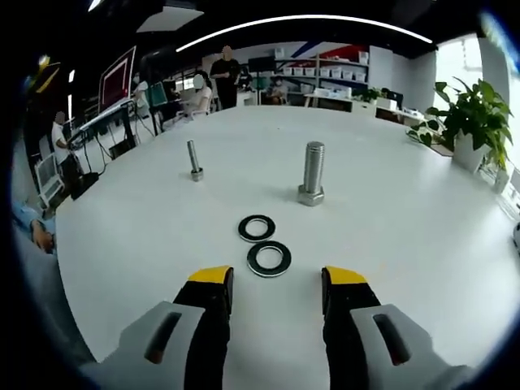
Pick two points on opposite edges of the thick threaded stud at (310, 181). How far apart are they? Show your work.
True size ≈ 6.7 cm
Endpoints: (310, 206), (311, 141)
Size in pixels = √((311 - 310)² + (206 - 141)²) = 65 px
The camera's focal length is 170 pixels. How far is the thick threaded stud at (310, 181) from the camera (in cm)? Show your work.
Depth = focal length × true size / size in pixels = 170 × 6.7 / 65 = 17.5 cm
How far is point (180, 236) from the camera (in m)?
0.145
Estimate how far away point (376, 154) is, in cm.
31.3
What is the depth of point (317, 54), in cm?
309.3
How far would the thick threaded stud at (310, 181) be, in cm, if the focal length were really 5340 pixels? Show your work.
Depth = focal length × true size / size in pixels = 5340 × 6.7 / 65 = 550.4 cm
